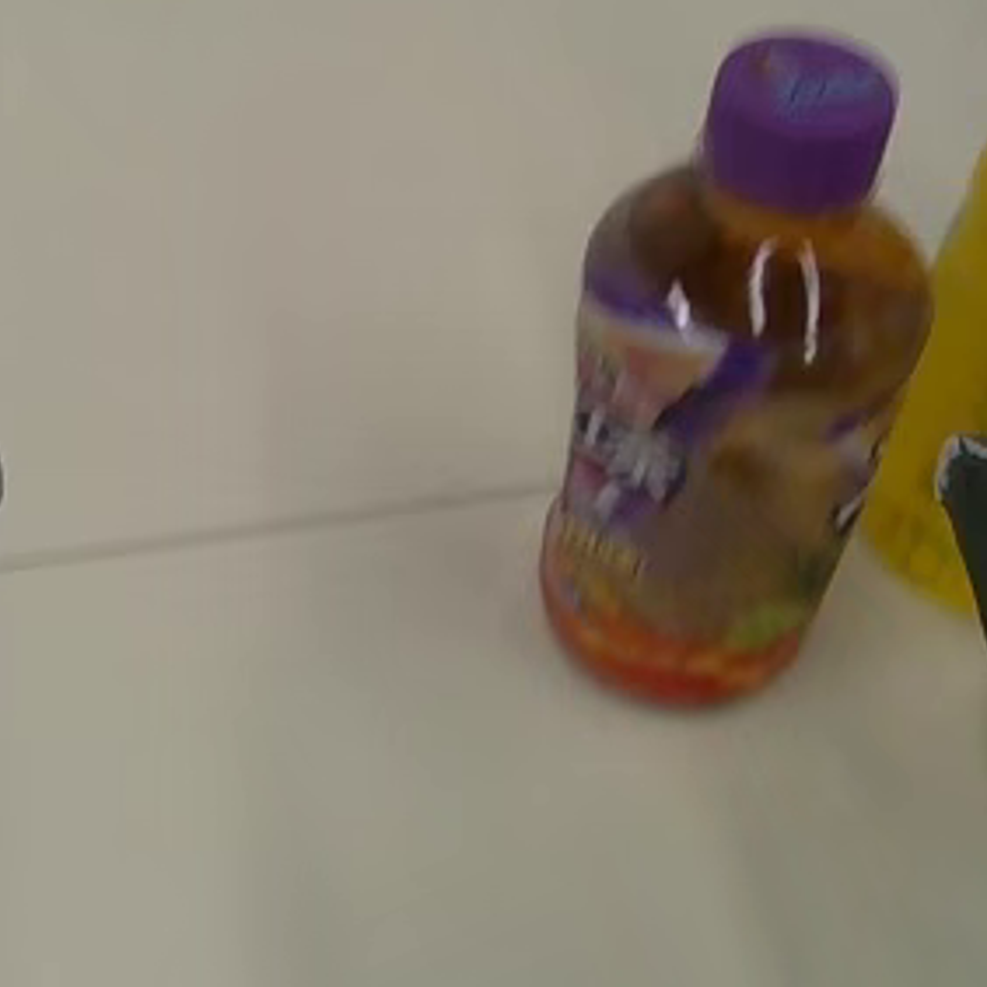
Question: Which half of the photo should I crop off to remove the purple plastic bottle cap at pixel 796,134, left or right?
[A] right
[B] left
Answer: A

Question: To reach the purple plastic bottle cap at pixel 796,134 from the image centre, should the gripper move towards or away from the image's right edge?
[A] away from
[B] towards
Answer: B

